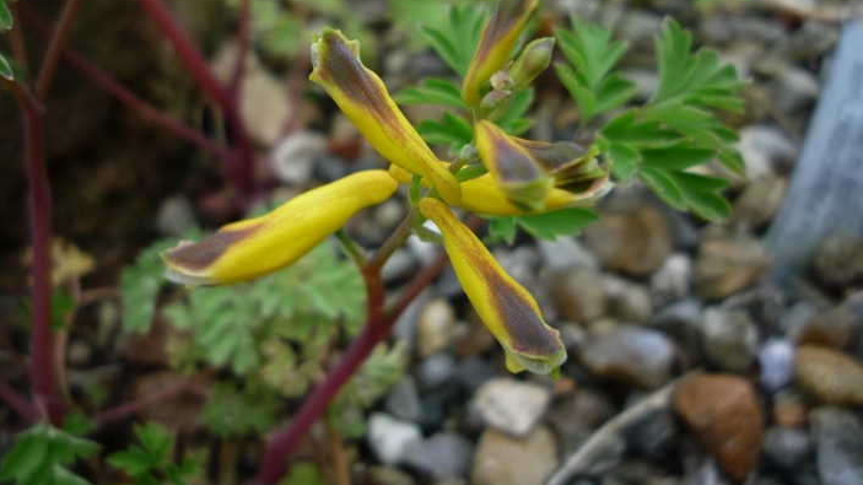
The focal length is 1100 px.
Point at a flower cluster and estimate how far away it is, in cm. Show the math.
Position in the image: (429, 181)
Opposite edges: (171, 269), (594, 151)
Apparent size = sqrt((594 - 171)**2 + (269 - 151)**2) = 439 px
Physical size ~ 3.0 cm
Distance = focal length * physical size / apparent size = 1100 * 3.0 / 439 = 7.5 cm
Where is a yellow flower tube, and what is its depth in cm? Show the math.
Position in the image: (276, 233)
Opposite edges: (171, 278), (394, 179)
Apparent size = sqrt((394 - 171)**2 + (278 - 179)**2) = 244 px
Physical size ~ 1.7 cm
Distance = focal length * physical size / apparent size = 1100 * 1.7 / 244 = 7.7 cm
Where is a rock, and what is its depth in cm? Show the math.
Position in the image: (723, 419)
Opposite edges: (695, 375), (753, 468)
Apparent size = sqrt((753 - 695)**2 + (468 - 375)**2) = 110 px
Physical size ~ 1.0 cm
Distance = focal length * physical size / apparent size = 1100 * 1.0 / 110 = 10.0 cm
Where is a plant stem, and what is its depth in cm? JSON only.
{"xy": [185, 57], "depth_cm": 11.8}
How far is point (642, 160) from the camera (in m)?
0.09
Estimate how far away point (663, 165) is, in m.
0.09
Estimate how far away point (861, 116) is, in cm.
10.7
